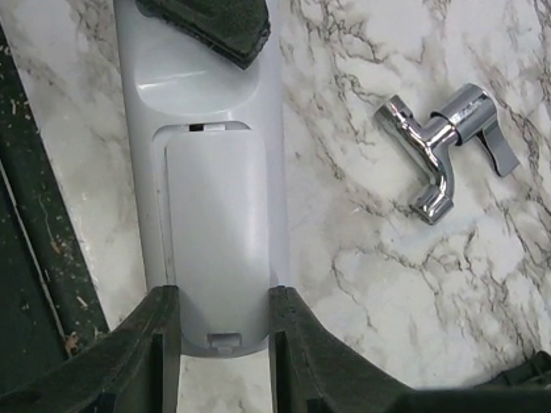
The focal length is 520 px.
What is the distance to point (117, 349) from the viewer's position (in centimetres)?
9.2

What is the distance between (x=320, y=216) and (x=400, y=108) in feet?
0.276

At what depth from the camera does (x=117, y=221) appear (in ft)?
1.043

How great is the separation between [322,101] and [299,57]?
3.3cm

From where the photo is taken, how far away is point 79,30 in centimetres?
32.4

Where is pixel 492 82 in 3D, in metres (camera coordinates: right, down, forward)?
(0.147, -0.084, 0.361)

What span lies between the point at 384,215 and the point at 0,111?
0.838 feet

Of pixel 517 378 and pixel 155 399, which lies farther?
pixel 517 378

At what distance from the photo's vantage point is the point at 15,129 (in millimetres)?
319

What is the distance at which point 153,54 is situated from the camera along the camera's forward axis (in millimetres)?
136

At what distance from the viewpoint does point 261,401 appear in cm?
32.3

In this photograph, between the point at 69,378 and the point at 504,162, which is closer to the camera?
the point at 69,378

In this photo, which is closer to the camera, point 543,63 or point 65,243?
point 65,243

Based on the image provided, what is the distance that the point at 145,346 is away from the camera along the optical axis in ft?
0.307

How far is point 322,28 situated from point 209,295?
0.830ft

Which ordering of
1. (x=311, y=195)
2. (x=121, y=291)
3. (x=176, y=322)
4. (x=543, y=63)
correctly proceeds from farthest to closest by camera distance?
1. (x=543, y=63)
2. (x=311, y=195)
3. (x=121, y=291)
4. (x=176, y=322)

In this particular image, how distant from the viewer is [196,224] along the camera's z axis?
0.141 meters

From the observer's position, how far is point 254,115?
138mm

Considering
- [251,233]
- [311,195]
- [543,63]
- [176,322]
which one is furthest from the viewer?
[543,63]

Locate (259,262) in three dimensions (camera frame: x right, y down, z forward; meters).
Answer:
(-0.005, 0.016, 0.143)

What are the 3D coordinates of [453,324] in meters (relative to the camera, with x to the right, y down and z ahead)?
(0.117, 0.078, 0.345)

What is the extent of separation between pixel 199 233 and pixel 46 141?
21.8 cm

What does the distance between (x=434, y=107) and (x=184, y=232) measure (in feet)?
0.853
